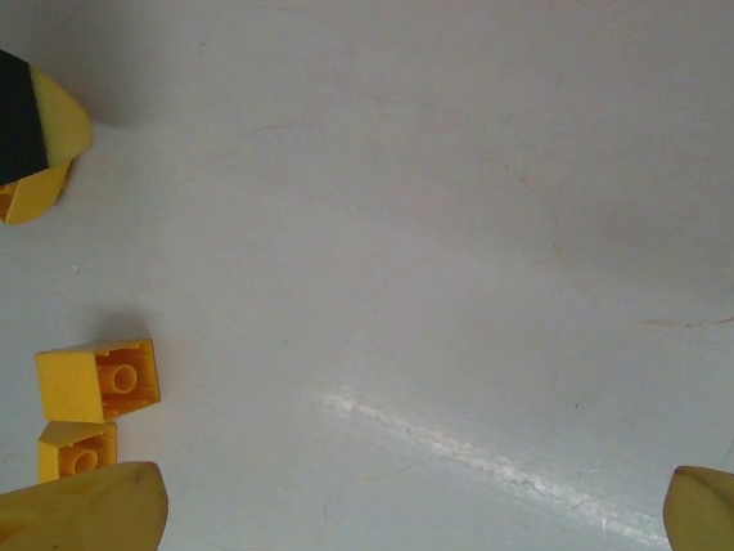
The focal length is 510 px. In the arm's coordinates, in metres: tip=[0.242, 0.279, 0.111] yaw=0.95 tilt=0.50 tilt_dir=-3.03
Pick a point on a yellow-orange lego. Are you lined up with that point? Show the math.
Yellow-orange lego: pixel (95, 382)
Where the gripper would land: (504, 375)
Gap right in the image ≈ -0.170 m
Gap up in the image ≈ -0.011 m
Image right, in the arm's axes = (cos(yaw), sin(yaw)) = (cos(0.95), sin(0.95)) = (0.582, 0.813)
Image up, in the arm's axes = (-sin(yaw), cos(yaw)) = (-0.813, 0.582)
Move = gap right × image right + gap up × image up = -0.170 × (0.582, 0.813) + (-0.011) × (-0.813, 0.582) = (-0.090, -0.145) m
Goal = tip + move = (0.242, 0.279) + (-0.090, -0.145) = (0.152, 0.134) m
Distance to move = √((-0.090)² + (-0.145)²) = 0.171 m
Lined up (within 0.02 m)? 0.171 ≥ 0.02, so no
